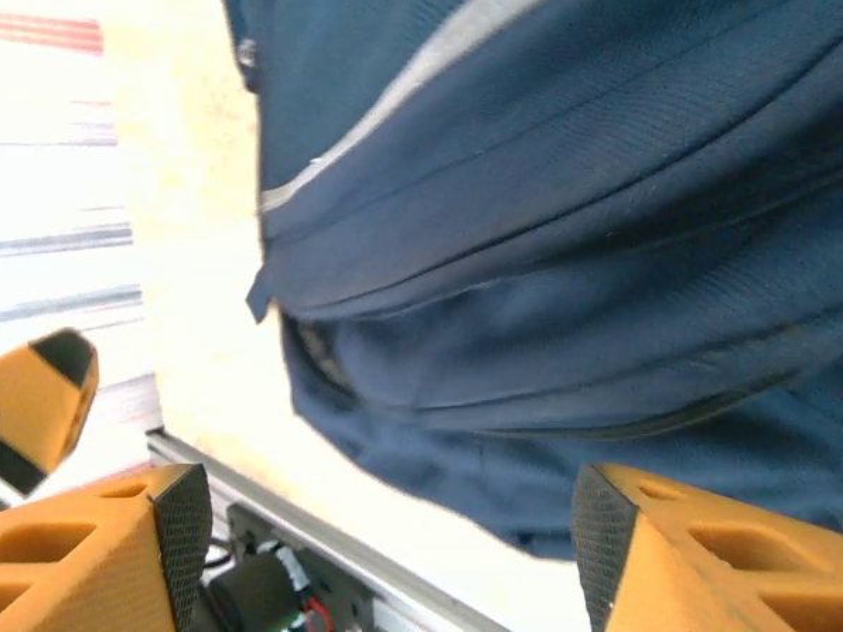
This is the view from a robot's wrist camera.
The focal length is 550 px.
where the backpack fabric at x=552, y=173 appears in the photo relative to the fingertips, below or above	above
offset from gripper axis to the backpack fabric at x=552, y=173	right 44 millimeters, then up 35 millimeters
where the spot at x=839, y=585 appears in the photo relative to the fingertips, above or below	below
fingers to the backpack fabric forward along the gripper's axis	86 millimeters
